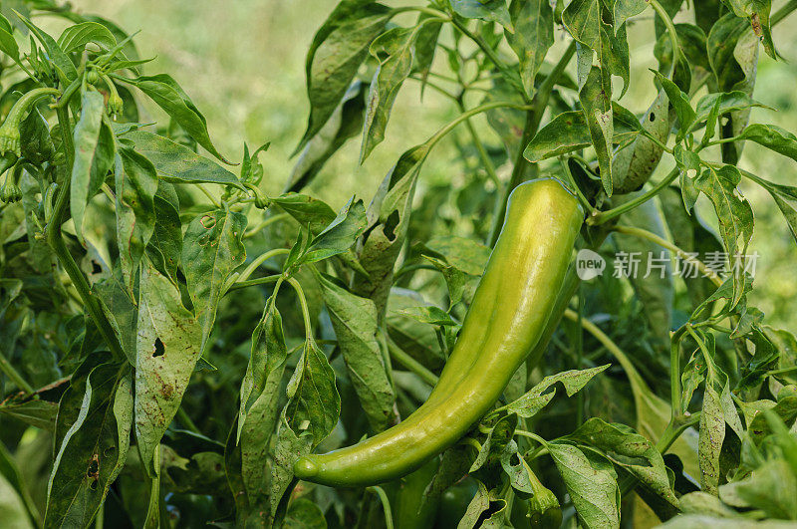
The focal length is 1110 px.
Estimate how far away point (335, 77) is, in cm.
57.8
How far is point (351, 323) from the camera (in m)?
0.50
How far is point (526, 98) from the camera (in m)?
0.55
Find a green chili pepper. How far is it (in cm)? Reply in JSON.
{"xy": [476, 346], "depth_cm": 47.9}
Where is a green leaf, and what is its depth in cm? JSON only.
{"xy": [161, 359], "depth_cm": 43.3}
